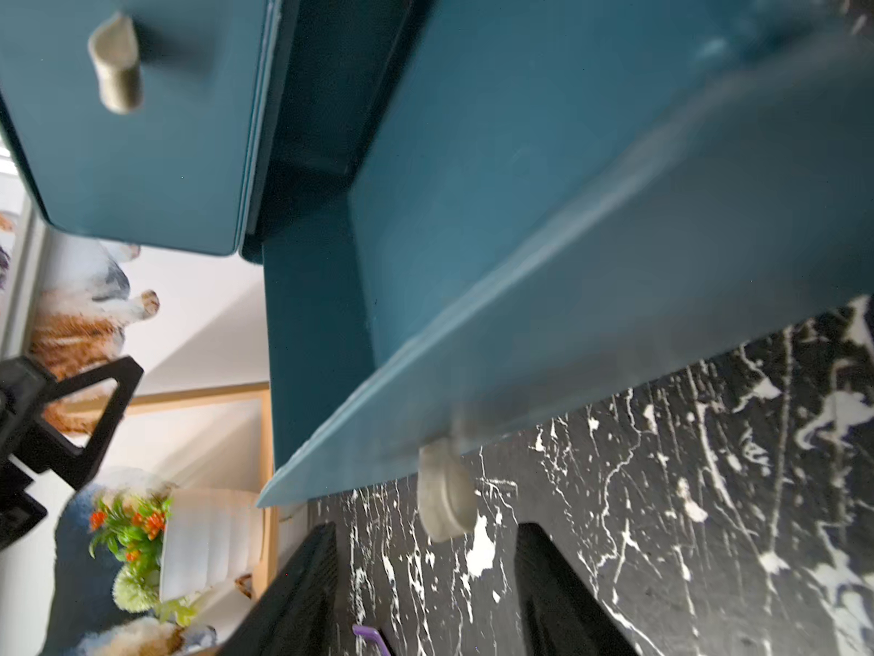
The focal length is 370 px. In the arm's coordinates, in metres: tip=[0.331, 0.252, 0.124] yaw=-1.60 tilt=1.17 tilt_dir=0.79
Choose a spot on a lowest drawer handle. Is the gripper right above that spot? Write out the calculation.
Lowest drawer handle: at (112, 42)
Going straight down, the gripper lands at: (664, 498)
Gap right in the picture: about -0.018 m
Gap up in the picture: about 0.117 m
Picture right, in the arm's axes = (cos(yaw), sin(yaw)) = (cos(-1.60), sin(-1.60)) = (-0.029, -1.000)
Picture up, in the arm's axes = (-sin(yaw), cos(yaw)) = (1.000, -0.029)
Move = gap right * picture right + gap up * picture up = -0.018 * (-0.029, -1.000) + 0.117 * (1.000, -0.029) = (0.118, 0.015) m
New position = tip + move = (0.331, 0.252) + (0.118, 0.015) = (0.449, 0.267) m
Length of the move = sqrt(0.118^2 + 0.015^2) = 0.119 m
Lined up (within 0.02 m)? 0.119 >= 0.02, so no
